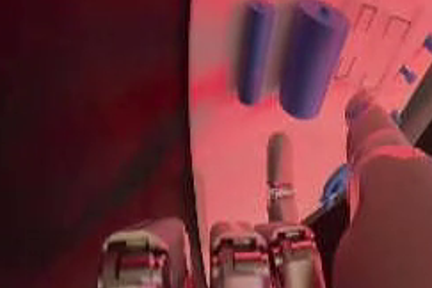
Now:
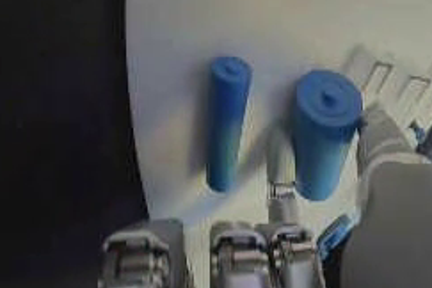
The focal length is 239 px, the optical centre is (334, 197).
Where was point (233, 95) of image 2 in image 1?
[268, 22]
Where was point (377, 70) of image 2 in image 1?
[365, 11]
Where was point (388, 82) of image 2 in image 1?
[375, 21]
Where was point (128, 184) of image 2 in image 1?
[180, 99]
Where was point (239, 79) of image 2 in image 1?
[267, 11]
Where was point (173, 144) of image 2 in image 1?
[218, 66]
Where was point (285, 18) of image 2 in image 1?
out of view
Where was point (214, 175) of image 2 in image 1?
[248, 87]
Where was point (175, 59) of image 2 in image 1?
[226, 0]
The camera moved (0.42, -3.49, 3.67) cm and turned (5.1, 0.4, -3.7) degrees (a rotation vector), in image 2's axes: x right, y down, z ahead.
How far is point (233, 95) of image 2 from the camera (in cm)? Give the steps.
In image 1: (268, 22)
Lens distortion: too large to triangulate
Depth ≈ 7.3 cm
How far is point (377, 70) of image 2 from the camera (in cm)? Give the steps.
In image 1: (365, 11)
Lens distortion: too large to triangulate
Depth ≈ 12.8 cm
